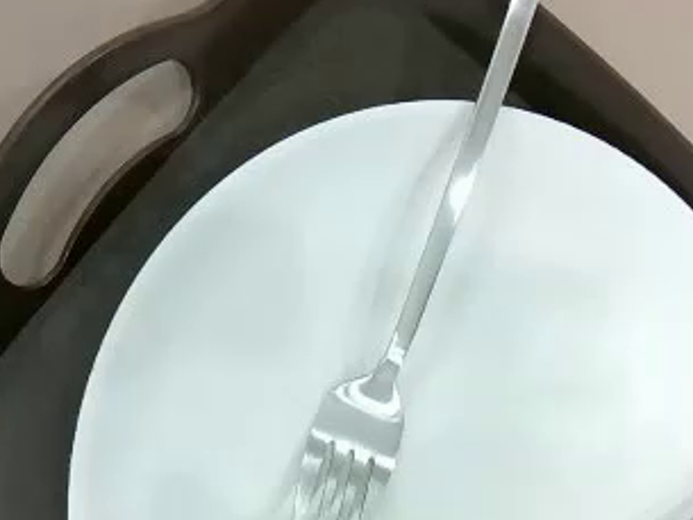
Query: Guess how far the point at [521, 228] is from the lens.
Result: 26.6 cm
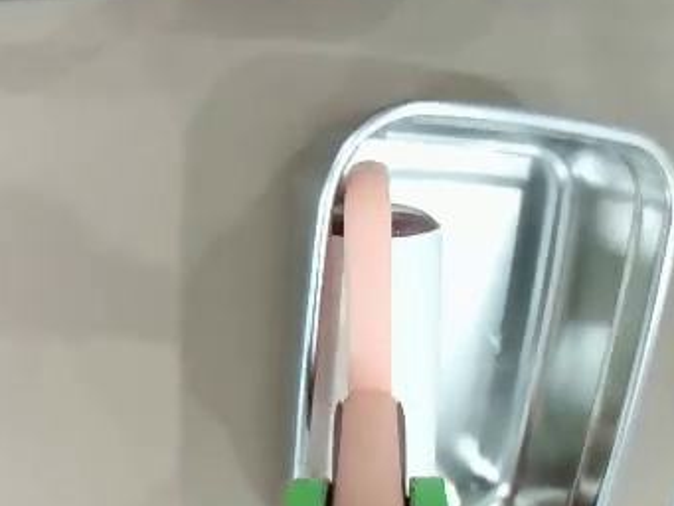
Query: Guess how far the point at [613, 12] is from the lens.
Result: 26.4 cm
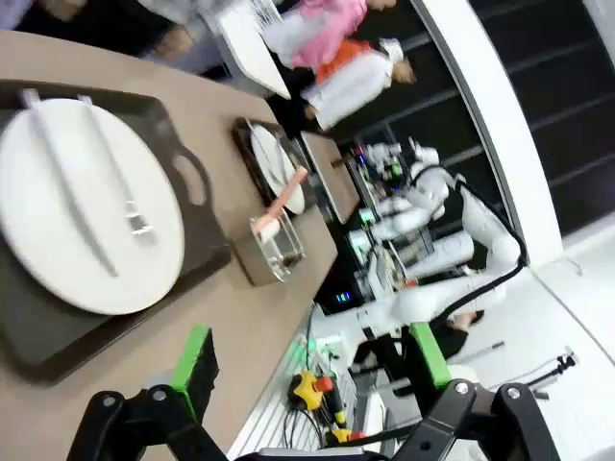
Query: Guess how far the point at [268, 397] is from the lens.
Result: 75.6 cm
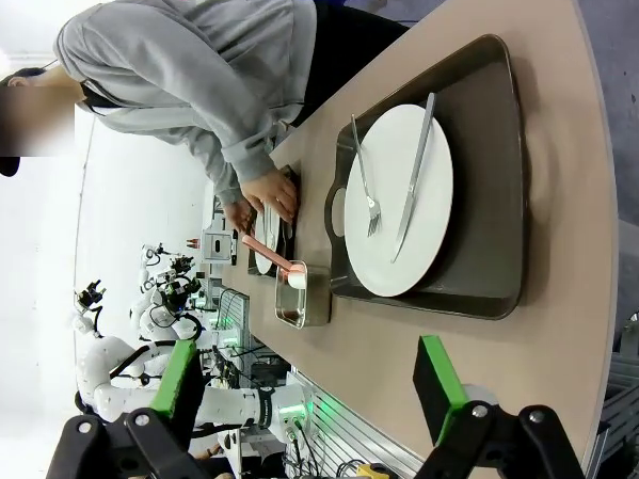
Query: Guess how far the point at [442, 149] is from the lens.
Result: 41.9 cm
